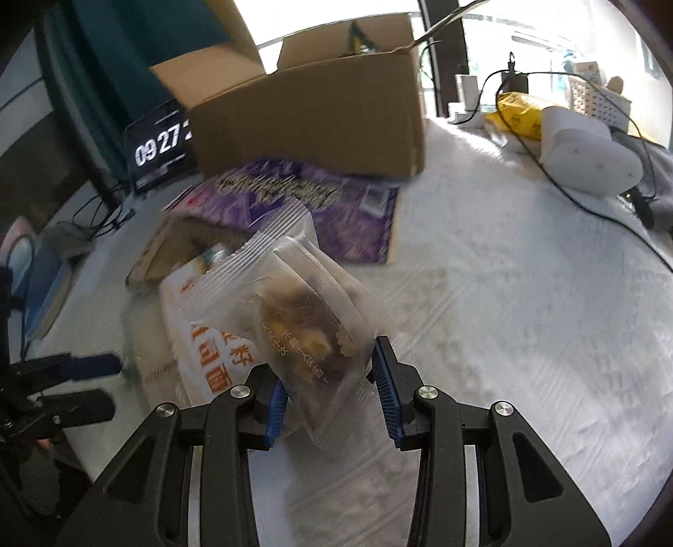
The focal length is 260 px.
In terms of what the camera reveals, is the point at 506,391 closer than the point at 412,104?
Yes

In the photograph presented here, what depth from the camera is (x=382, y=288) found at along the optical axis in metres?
0.164

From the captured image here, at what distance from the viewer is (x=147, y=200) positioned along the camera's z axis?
1.327 ft

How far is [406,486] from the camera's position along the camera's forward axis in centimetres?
8.3

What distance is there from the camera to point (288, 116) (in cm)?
20.9

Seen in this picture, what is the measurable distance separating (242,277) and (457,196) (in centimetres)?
19.7

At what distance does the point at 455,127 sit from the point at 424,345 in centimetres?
33.7

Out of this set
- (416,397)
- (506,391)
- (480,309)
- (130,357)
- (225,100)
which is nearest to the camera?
(416,397)

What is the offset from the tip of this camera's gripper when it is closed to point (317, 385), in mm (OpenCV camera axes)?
(-8, 8, -30)

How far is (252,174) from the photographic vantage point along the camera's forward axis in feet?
0.712

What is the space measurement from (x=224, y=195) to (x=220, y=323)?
14.6 cm

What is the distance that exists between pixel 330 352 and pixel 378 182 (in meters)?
0.182

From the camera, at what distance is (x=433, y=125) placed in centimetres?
31.7

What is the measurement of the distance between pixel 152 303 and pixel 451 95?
0.539 meters

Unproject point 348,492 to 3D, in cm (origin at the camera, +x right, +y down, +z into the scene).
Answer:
(0.7, 10.0, 8.8)

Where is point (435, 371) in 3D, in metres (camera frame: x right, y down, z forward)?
(0.054, 0.050, 0.121)

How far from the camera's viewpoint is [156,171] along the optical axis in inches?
15.69

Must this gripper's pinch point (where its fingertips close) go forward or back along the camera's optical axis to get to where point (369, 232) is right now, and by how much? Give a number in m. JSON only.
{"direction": "forward", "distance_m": 0.064}

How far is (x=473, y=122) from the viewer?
291 mm

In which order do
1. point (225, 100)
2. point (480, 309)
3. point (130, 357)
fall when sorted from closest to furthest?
1. point (480, 309)
2. point (130, 357)
3. point (225, 100)

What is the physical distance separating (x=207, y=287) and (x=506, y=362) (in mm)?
147

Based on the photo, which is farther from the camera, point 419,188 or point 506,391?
point 419,188

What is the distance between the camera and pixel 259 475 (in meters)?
0.104

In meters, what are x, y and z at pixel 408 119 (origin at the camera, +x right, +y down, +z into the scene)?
(0.063, -0.133, 0.183)

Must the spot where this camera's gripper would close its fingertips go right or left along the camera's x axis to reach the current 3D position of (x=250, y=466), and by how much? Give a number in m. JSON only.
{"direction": "left", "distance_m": 0.047}

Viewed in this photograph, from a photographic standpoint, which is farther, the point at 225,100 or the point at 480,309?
the point at 225,100

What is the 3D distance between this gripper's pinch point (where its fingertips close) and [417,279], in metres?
0.071
